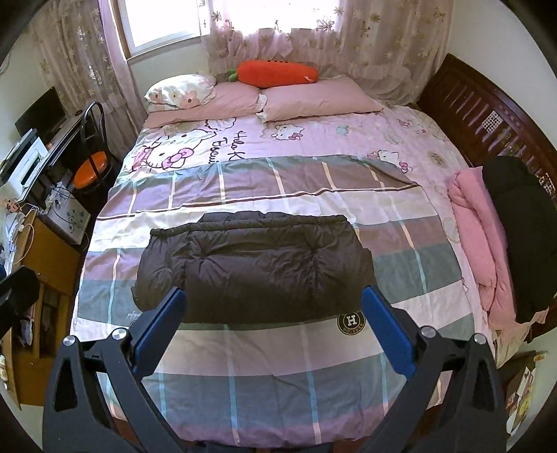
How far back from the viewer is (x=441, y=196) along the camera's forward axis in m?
0.73

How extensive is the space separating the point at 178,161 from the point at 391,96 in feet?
4.88

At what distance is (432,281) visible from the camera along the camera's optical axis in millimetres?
556

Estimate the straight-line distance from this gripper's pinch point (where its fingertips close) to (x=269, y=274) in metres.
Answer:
0.33

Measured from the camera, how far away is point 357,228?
66.1 centimetres

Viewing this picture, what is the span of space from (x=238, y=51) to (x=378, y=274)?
4.518ft

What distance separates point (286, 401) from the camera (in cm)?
41.7

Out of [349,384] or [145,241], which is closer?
[349,384]

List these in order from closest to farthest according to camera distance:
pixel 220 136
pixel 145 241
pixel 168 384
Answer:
pixel 168 384 < pixel 145 241 < pixel 220 136

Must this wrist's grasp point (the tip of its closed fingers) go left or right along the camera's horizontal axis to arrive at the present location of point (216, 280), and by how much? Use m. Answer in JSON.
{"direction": "left", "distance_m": 0.127}

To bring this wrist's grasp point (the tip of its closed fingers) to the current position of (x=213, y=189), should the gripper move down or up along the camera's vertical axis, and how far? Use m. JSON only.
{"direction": "up", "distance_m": 0.187}

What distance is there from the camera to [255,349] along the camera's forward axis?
49.8 centimetres

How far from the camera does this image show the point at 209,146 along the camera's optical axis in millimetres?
887

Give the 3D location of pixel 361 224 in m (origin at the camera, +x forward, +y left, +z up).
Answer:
(0.669, -0.291, 0.018)

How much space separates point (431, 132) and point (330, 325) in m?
1.33

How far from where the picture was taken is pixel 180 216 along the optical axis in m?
0.68

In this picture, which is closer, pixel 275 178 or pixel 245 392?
pixel 245 392

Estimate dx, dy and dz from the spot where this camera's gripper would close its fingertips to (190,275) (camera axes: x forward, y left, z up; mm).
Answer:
(328, 192, -66)

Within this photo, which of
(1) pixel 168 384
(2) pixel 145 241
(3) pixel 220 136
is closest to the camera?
(1) pixel 168 384

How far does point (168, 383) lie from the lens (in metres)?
0.43

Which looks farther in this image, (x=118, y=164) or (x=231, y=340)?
(x=118, y=164)

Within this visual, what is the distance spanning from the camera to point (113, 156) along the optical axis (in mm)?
1139

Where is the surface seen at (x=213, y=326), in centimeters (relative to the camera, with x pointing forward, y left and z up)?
(52.8, 16.5, -26.3)

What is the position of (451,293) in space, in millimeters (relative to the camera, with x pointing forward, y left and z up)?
(526, -615, -219)

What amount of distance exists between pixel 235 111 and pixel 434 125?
133.4 centimetres

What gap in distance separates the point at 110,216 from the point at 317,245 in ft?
2.69

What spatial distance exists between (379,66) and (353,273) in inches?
55.90
